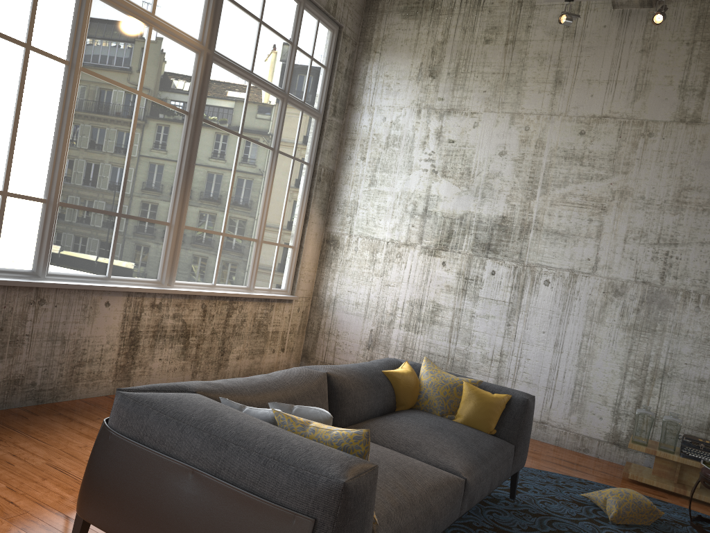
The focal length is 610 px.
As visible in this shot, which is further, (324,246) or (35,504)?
(324,246)

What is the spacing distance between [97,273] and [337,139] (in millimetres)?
3811

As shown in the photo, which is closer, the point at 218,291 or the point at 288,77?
the point at 218,291

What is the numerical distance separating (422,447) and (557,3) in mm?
5458

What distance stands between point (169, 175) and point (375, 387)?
290 cm

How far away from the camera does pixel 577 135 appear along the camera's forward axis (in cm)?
661

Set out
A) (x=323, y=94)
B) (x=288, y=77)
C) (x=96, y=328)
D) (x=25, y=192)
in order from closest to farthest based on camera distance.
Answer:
(x=25, y=192)
(x=96, y=328)
(x=288, y=77)
(x=323, y=94)

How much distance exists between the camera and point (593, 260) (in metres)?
6.48

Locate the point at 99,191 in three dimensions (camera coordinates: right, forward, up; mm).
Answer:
(-2084, 5013, 775)

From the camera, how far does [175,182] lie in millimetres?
5714

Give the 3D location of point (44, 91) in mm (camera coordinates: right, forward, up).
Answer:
(-2250, 4457, 1409)

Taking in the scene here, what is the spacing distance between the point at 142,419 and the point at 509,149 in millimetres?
5523

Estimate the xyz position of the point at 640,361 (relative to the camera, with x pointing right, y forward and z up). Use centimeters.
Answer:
(289, 623, -76)

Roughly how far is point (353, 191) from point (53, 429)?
466cm

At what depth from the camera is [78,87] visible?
4.69m

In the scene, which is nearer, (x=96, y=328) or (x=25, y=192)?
(x=25, y=192)

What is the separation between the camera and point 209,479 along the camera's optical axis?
7.67 ft

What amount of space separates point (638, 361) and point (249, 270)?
4.23 metres

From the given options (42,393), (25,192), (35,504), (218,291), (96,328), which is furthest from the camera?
(218,291)

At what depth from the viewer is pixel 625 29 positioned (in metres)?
6.44

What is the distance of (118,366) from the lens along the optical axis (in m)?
5.44

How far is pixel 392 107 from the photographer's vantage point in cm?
765

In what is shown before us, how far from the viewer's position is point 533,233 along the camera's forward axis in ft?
22.2
